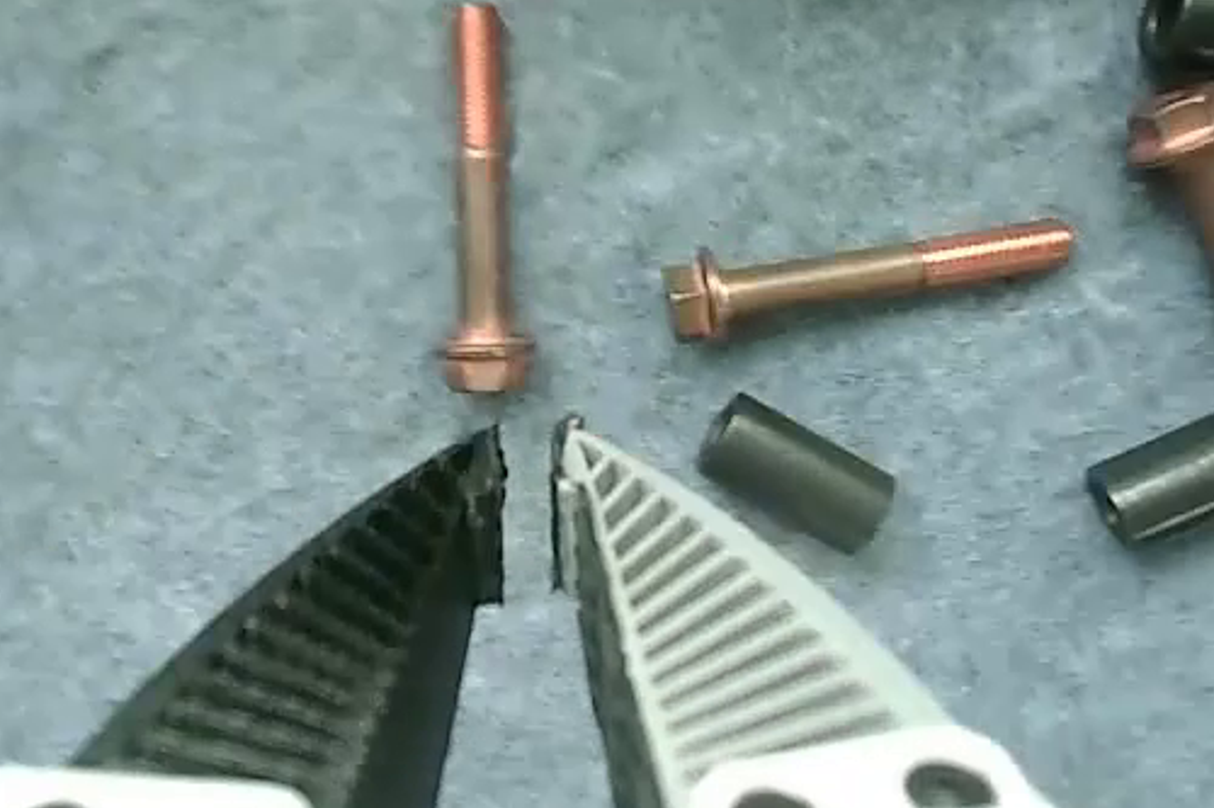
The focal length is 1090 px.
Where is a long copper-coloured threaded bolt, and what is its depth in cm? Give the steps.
Position in the image: (705, 297)
Endpoints: (669, 300), (1074, 233)
Apparent size = √((1074 − 669)² + (300 − 233)²) = 411 px
Actual size ≈ 7.5 cm
Distance from the camera = focal length × actual size / apparent size = 1090 × 7.5 / 411 = 19.9 cm
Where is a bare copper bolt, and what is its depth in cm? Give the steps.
Position in the image: (484, 353)
Endpoints: (488, 3), (488, 391)
Apparent size = 391 − 3 = 388 px
Actual size ≈ 7.2 cm
Distance from the camera = focal length × actual size / apparent size = 1090 × 7.2 / 388 = 20.2 cm
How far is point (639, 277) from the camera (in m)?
0.213
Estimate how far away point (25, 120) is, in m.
0.220
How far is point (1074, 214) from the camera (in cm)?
20.5
